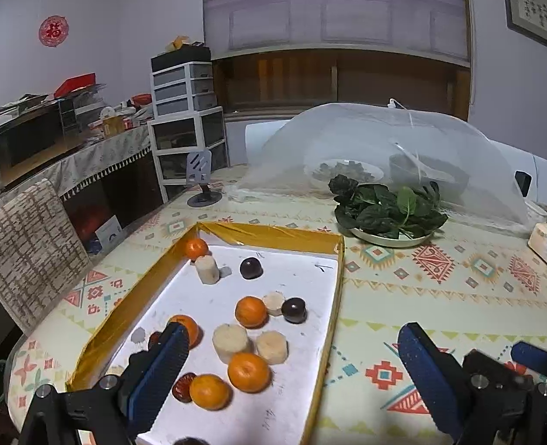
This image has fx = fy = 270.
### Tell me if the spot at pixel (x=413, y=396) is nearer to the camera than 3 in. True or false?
False.

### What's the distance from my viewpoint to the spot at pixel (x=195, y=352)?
247 mm.

